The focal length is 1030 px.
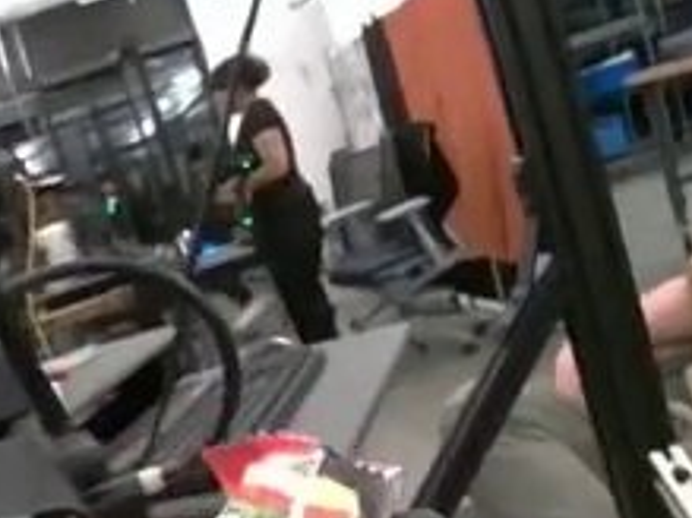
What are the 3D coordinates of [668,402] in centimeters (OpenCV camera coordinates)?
(18.6, 8.8, 66.3)

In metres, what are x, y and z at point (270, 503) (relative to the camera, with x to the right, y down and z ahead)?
(-0.008, 0.025, 0.105)

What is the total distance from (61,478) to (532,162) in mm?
479

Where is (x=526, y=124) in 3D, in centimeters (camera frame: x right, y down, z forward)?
(9.8, -7.6, 64.2)

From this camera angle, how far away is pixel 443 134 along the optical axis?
4.87 metres

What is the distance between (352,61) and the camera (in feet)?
18.58

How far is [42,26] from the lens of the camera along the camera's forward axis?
5.21 meters

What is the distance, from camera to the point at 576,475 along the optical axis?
1.35m

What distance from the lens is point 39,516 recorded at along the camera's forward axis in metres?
0.19

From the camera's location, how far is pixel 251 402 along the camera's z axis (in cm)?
116.1

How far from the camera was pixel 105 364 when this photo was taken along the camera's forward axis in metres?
1.44

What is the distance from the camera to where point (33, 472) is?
0.21m

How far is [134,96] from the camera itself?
17.252 ft
